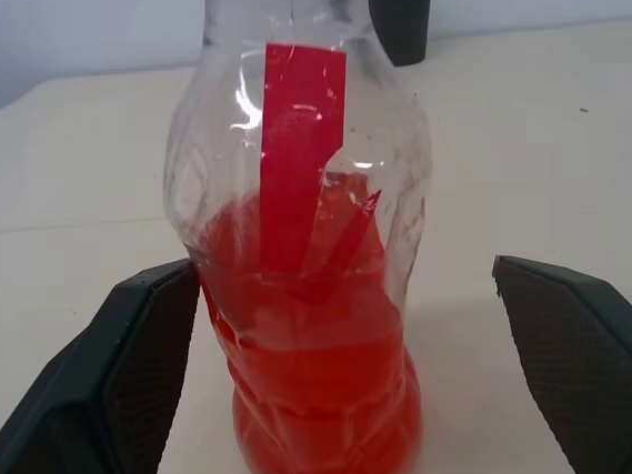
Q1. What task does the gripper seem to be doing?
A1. It seems to be lining up to grasp the bottle between its fingers.

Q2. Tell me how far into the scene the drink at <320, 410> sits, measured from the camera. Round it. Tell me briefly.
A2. 10 cm.

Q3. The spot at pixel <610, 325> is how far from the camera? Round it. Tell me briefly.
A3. The depth is 7 cm.

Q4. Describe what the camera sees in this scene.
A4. A clear plastic bottle with red in its lower part and a red strip on its upper part stands on a pale surface. Two dark gripper fingers reach in from the left and right, one on each side of it. Part of a black object is visible behind it near the top of the view.

